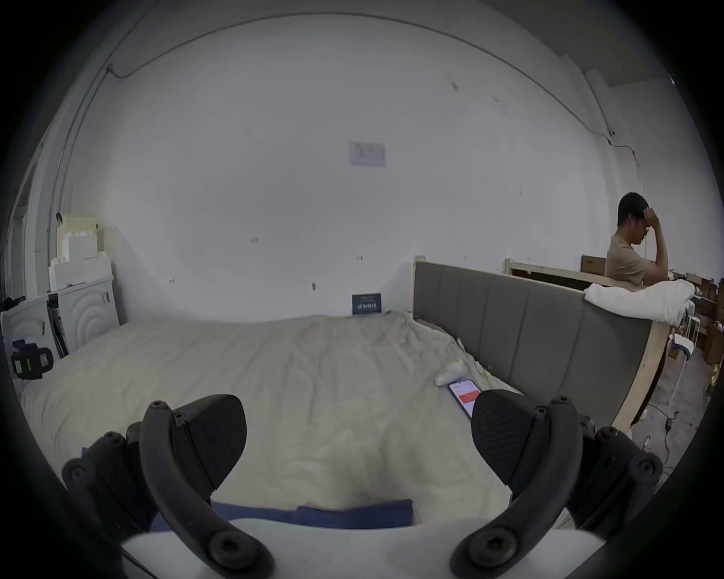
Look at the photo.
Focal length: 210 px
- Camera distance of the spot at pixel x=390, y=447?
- approx. 356mm
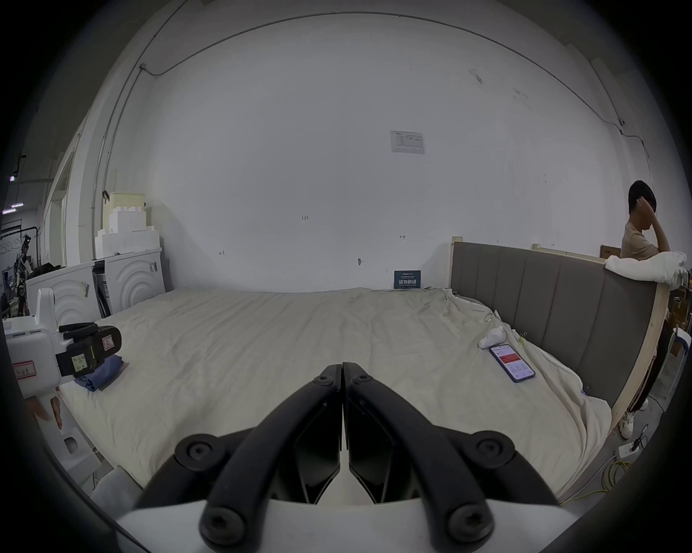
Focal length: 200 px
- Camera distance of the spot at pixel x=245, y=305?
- approx. 972mm
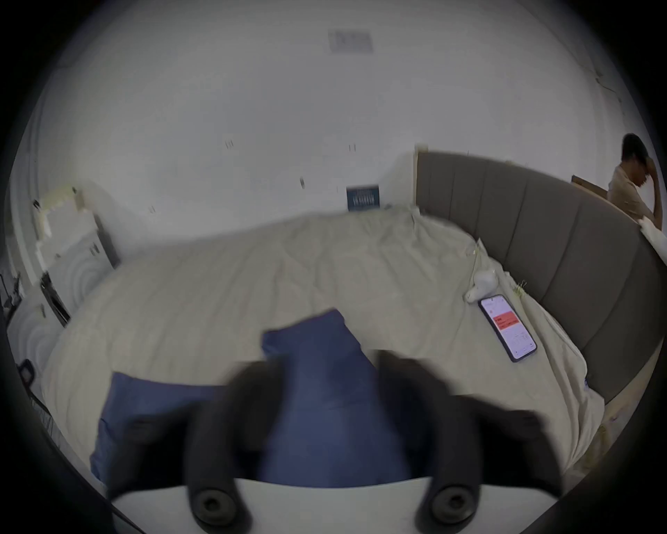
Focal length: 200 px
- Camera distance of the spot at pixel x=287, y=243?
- approx. 714mm
